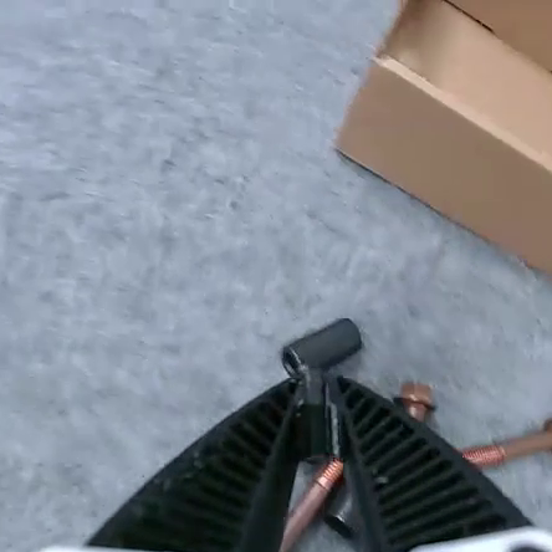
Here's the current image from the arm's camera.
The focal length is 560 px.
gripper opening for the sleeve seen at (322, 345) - 0.7 inches
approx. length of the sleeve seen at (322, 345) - 1.5 inches
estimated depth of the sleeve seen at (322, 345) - 9.8 inches
